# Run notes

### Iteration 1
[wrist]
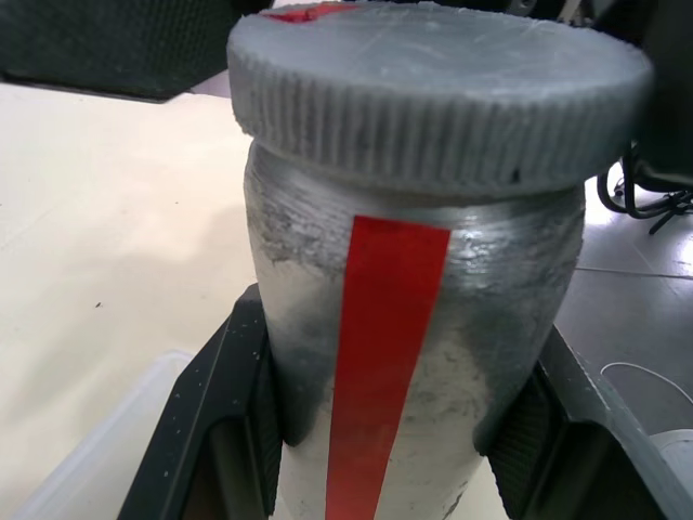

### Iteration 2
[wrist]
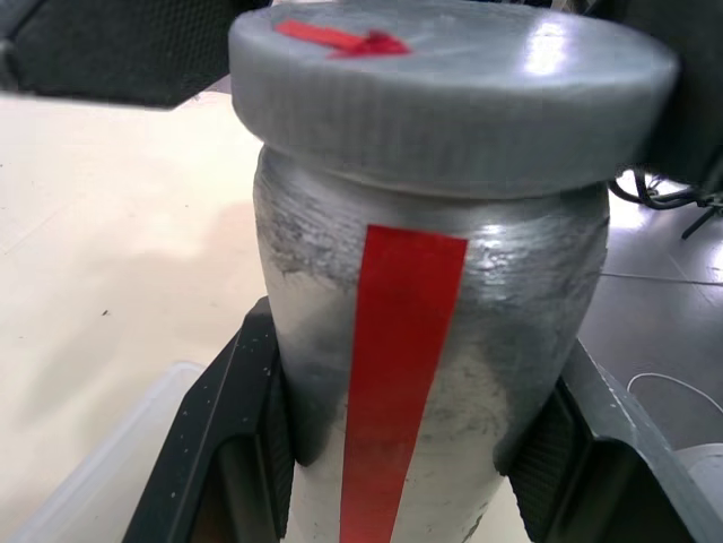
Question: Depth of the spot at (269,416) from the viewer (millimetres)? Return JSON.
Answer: {"answer_mm": 63}

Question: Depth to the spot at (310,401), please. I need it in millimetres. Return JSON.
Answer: {"answer_mm": 64}

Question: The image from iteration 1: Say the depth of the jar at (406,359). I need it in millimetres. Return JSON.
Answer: {"answer_mm": 56}

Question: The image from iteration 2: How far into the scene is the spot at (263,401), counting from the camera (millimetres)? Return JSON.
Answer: {"answer_mm": 61}

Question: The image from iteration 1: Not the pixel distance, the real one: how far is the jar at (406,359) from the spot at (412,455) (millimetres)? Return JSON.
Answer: {"answer_mm": 20}

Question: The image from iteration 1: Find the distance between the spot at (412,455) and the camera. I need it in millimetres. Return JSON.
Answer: {"answer_mm": 65}

